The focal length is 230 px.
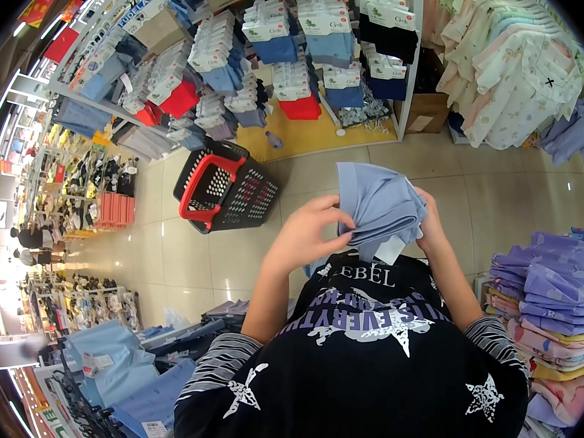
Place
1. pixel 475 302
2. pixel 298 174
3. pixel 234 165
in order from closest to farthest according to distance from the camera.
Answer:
pixel 475 302 < pixel 234 165 < pixel 298 174

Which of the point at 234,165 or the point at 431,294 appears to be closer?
the point at 431,294

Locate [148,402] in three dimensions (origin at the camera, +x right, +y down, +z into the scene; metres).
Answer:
(-0.310, 0.390, 0.281)

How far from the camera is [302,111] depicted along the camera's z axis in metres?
0.80

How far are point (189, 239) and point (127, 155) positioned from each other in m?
1.76

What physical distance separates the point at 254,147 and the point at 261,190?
476mm

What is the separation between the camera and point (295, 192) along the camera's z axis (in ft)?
4.72

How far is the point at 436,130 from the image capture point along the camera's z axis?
45.56 inches

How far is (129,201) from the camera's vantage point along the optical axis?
200.8cm

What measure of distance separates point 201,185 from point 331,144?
83.5 cm

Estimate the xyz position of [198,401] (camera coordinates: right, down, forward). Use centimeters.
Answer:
(-9.2, 17.8, 15.2)

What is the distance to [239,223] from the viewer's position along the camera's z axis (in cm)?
115.8

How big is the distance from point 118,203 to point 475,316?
2715 mm

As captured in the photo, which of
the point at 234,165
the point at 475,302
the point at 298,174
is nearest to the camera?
the point at 475,302

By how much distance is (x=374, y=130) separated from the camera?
126.0 cm

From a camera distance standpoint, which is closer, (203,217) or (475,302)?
(475,302)

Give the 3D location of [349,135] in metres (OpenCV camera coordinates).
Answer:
(0.360, -0.528, 1.313)

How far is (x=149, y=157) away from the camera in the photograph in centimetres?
109.3

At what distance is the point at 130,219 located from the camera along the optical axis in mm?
2017

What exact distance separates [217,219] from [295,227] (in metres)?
0.71

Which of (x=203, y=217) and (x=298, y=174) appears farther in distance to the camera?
(x=298, y=174)

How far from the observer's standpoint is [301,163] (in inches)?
55.82

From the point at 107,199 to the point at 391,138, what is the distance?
8.451 feet
